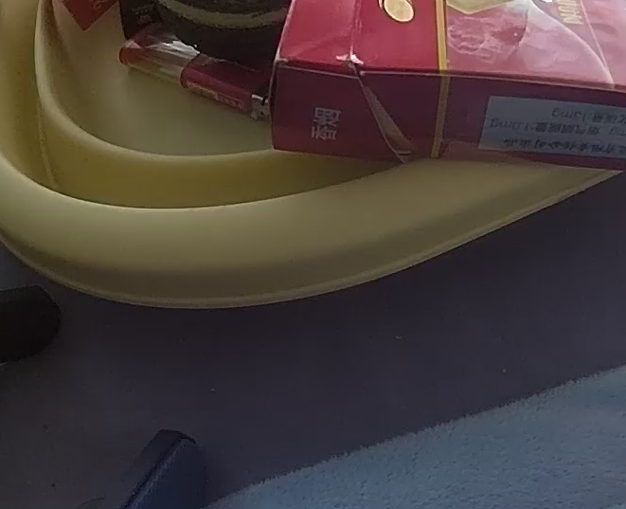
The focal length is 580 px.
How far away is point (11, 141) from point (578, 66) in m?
0.14

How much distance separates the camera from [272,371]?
12.4 centimetres

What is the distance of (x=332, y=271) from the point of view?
10.8 cm

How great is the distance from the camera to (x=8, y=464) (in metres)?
0.12

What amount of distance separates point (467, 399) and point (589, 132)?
0.189ft

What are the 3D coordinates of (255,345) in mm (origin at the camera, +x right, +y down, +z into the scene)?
(-13, 20, 129)

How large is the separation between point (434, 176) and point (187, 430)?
7.1cm

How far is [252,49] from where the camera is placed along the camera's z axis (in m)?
0.15

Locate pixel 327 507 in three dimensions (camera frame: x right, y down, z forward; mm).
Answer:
(1, 46, 102)

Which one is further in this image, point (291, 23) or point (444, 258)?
point (444, 258)

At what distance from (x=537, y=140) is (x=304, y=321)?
63 mm

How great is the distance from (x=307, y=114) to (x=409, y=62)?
21mm

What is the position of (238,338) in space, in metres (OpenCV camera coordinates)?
(-0.017, 0.018, 0.130)

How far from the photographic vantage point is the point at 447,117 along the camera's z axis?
99 millimetres

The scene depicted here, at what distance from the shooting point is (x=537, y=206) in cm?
10.8

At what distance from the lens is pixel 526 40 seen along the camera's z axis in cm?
9.5

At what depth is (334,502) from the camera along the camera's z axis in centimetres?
10.3

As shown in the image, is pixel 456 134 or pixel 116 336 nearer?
pixel 456 134

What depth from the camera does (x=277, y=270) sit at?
0.11 m
